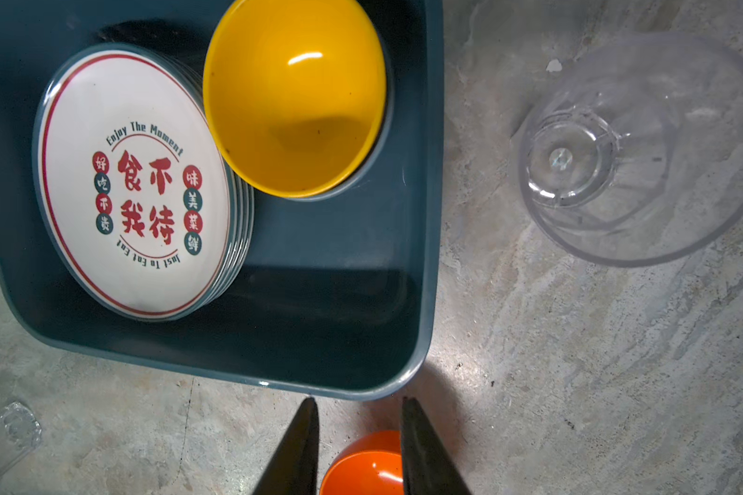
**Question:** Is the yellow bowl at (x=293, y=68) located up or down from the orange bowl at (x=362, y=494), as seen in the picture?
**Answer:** up

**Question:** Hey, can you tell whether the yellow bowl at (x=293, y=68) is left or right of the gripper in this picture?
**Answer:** left

